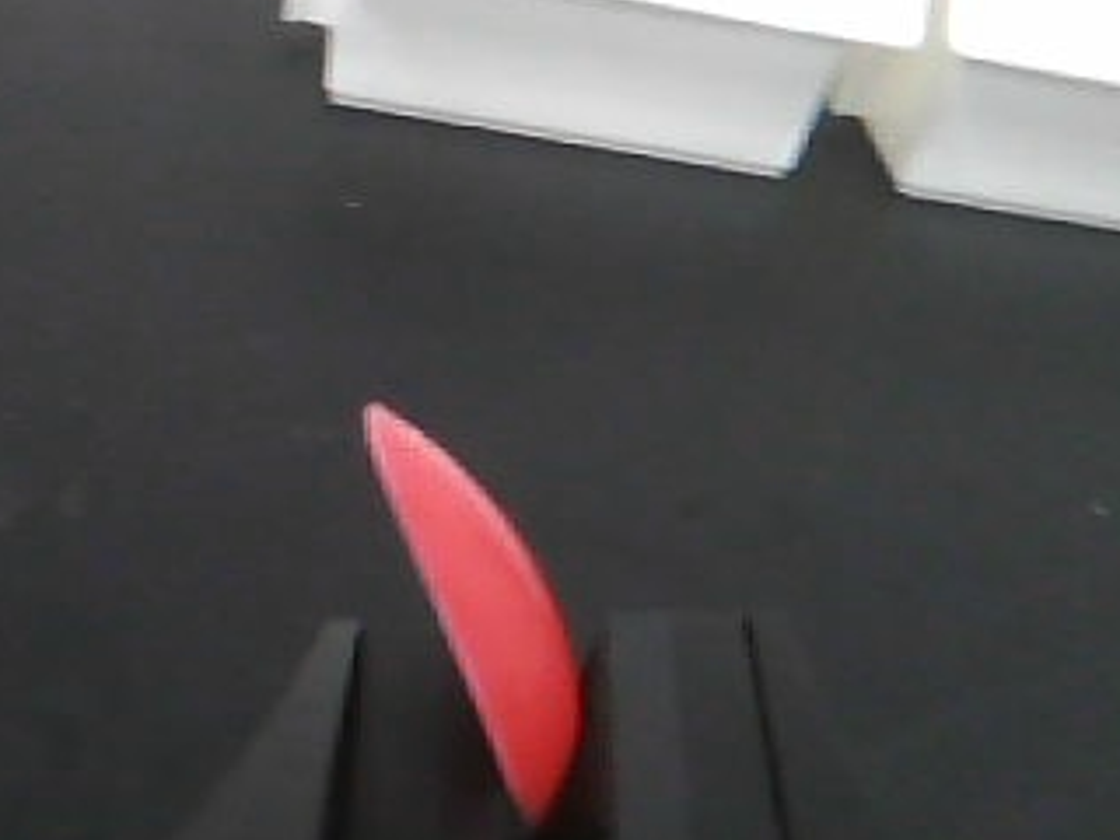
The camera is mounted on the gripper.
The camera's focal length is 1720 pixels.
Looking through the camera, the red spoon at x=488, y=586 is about 0.10 metres away.
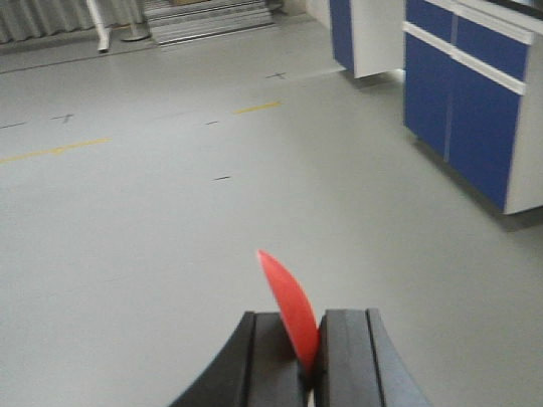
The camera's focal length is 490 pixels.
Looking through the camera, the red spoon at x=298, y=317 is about 0.11 metres away.
